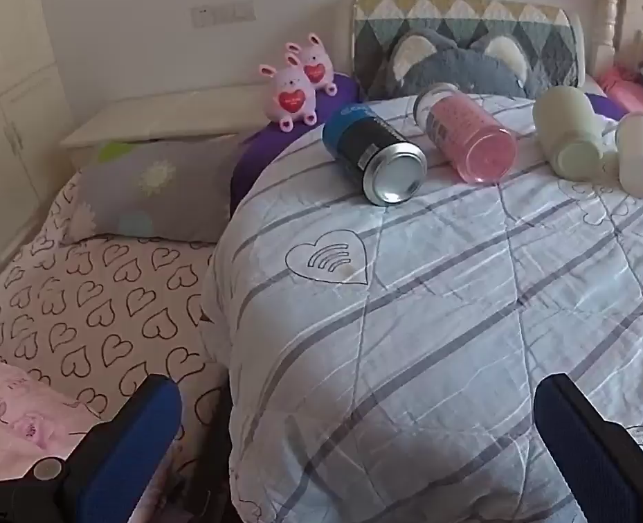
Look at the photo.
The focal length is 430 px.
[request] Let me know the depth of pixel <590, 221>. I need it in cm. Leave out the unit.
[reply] 34.5
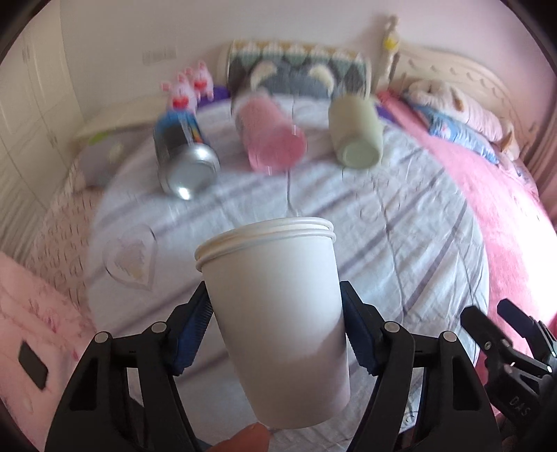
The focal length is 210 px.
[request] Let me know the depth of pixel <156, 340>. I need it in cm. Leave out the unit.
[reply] 6.4
